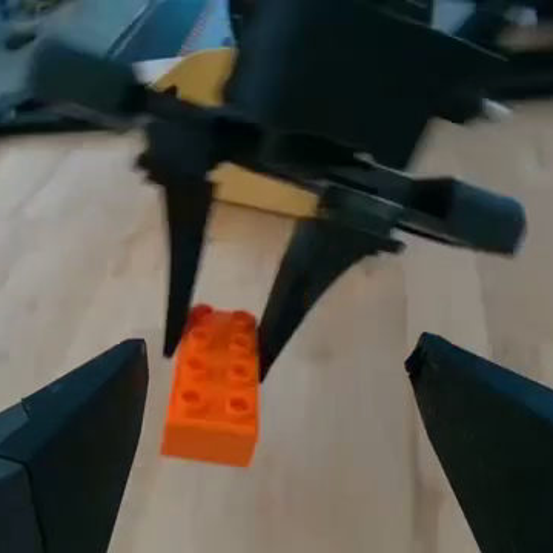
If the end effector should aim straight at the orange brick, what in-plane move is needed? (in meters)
Move 0.018 meters to the left and 0.048 meters down to align with the orange brick.
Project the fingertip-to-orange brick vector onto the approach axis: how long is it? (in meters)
0.050 meters from the fingertips.
